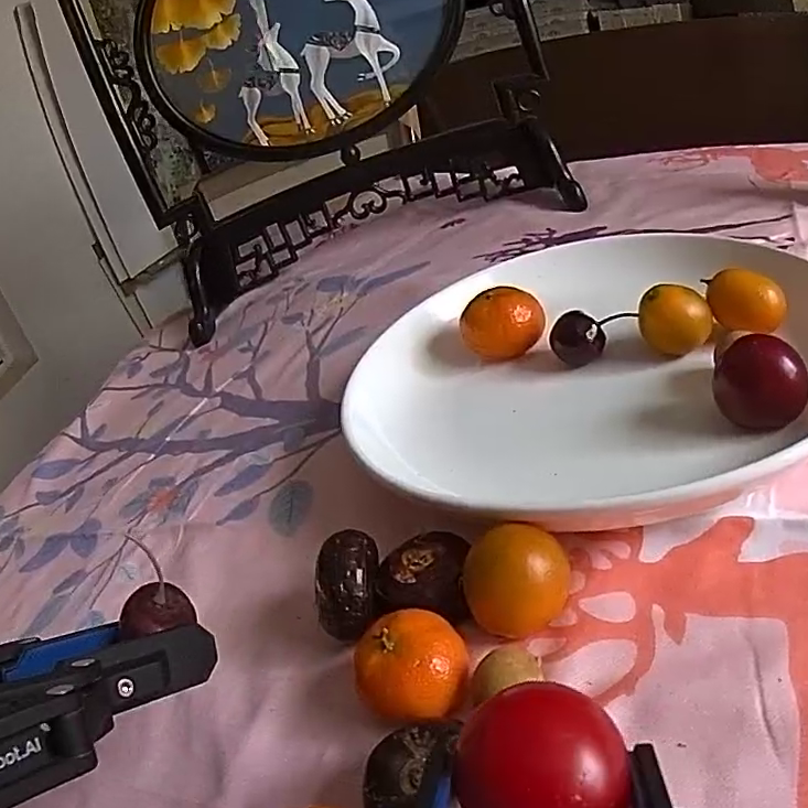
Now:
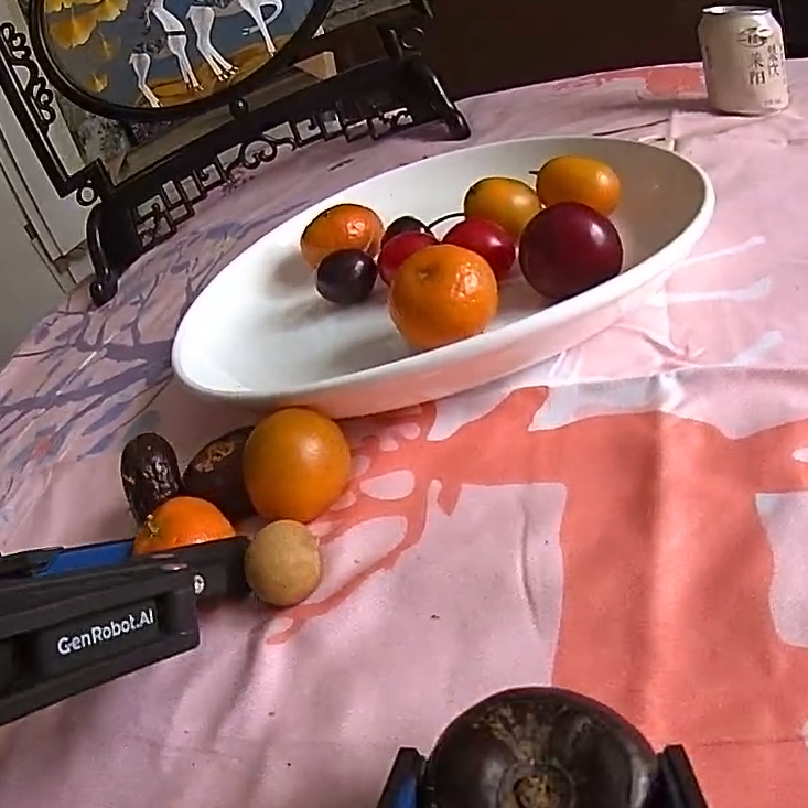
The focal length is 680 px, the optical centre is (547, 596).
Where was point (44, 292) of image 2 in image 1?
[115, 316]
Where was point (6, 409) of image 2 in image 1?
[101, 446]
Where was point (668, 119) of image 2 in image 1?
[791, 215]
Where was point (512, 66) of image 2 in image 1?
[594, 124]
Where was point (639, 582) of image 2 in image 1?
out of view
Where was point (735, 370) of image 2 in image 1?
out of view
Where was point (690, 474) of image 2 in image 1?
out of view
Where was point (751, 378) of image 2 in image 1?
out of view
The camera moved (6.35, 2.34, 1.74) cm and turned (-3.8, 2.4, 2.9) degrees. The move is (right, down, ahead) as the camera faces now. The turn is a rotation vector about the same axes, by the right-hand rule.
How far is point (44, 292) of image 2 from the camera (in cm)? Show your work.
In image 1: (115, 316)
Lens distortion: too large to triangulate
Estimated depth ≈ 112.8 cm
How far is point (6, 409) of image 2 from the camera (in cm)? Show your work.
In image 1: (101, 446)
Lens distortion: too large to triangulate
Estimated depth ≈ 42.0 cm
